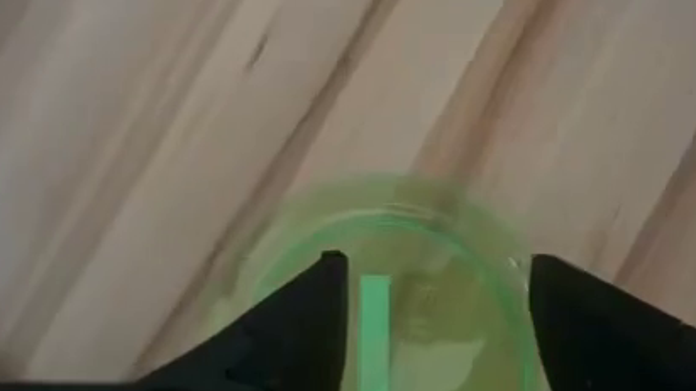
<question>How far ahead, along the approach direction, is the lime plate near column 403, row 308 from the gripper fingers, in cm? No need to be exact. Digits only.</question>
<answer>9</answer>
